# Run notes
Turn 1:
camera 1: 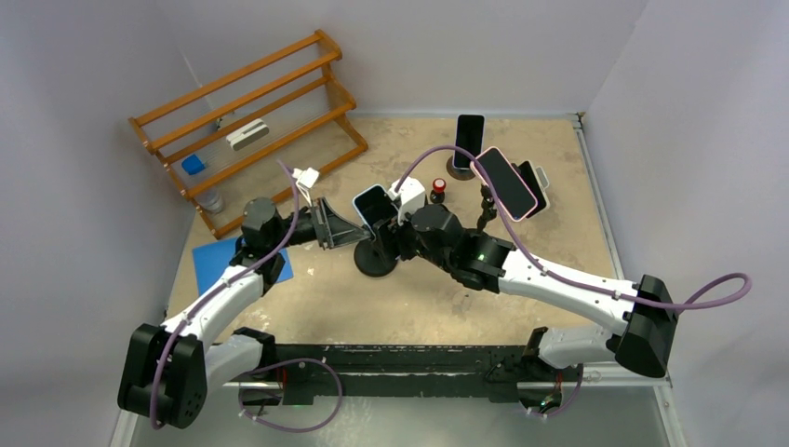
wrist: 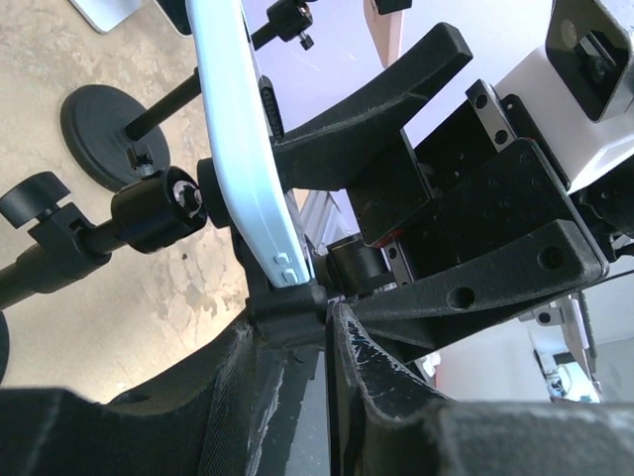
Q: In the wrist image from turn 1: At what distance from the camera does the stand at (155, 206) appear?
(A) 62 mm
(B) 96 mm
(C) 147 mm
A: (C)
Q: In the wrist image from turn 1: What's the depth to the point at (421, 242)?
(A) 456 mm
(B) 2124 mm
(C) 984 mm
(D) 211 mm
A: (D)
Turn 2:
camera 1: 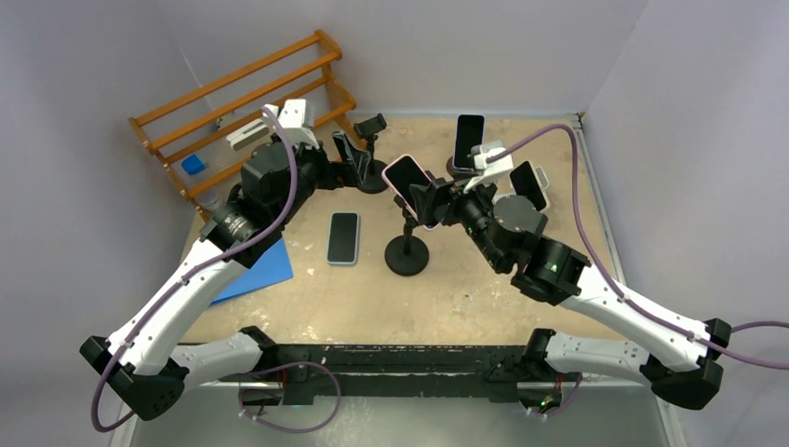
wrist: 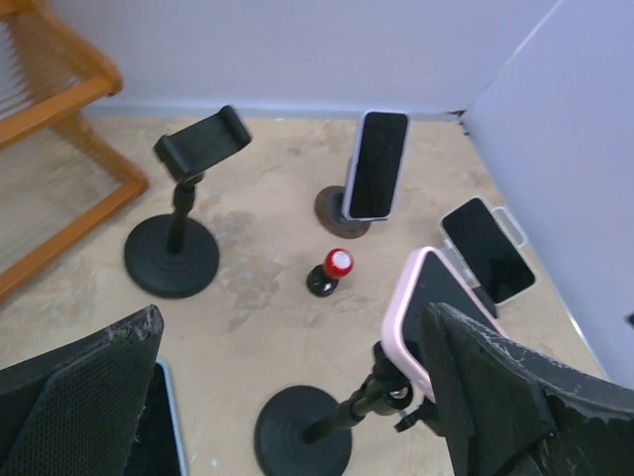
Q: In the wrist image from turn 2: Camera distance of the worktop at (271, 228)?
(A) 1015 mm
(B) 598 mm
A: (B)
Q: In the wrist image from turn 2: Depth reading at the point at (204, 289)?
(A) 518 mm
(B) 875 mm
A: (A)
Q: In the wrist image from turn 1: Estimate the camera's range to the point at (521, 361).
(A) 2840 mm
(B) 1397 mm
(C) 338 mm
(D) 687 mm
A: (A)
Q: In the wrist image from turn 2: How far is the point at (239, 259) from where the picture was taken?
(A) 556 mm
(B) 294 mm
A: (A)
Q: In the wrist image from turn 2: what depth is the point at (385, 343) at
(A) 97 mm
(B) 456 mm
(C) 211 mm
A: (C)
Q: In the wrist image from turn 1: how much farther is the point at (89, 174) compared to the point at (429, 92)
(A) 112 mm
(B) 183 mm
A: (B)
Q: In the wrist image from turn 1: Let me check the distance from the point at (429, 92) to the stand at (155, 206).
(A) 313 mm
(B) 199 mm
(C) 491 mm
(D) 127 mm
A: (D)
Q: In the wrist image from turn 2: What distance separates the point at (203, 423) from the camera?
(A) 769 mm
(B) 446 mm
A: (B)
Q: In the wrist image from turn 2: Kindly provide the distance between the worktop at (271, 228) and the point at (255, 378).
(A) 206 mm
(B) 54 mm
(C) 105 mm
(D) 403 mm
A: (A)
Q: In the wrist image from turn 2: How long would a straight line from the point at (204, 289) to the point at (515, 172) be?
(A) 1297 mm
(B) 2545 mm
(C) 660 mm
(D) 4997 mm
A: (C)
